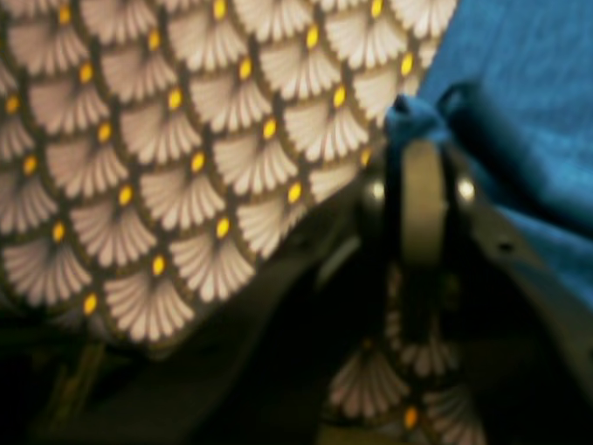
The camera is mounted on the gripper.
Q1. Report the point-to-point distance between the spot at (230, 92) and the spot at (286, 208). In centimetres, please.
A1. about 5.2 cm

Q2. what depth is the spot at (248, 106) at
In centimetres, please.
A2. about 18.9 cm

Q3. For this image, is the spot at (382, 34) less than 40 cm away from the camera?
A3. yes

